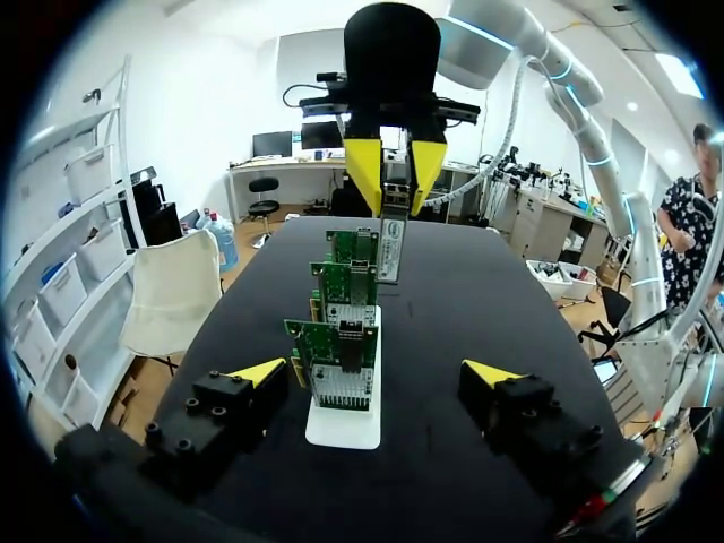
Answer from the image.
Question: Straight-line distance, the spot at pixel (407, 332) to the optical module located at (390, 243)? Roughly is fine. Don't use digits.
Answer: twenty-five centimetres

Question: the optical module located at (390, 243) vs the spot at pixel (490, 207), which is further away
Answer: the spot at pixel (490, 207)

Question: Can you tell how far the spot at pixel (358, 304) is from the camera? Roughly is fine. Don't use digits.
Answer: twenty-four centimetres

Question: From where the camera sits, does the spot at pixel (407, 332) lie nearer than the spot at pixel (238, 144)? Answer yes or no.
Answer: yes

Question: What's nearer the camera in this picture, the spot at pixel (321, 360) or the spot at pixel (525, 115)?
Answer: the spot at pixel (321, 360)

Question: How far away does the spot at pixel (324, 163) sit from the point where this was shot? Roughly is fine. Don't use digits.
Answer: two hundred nineteen centimetres

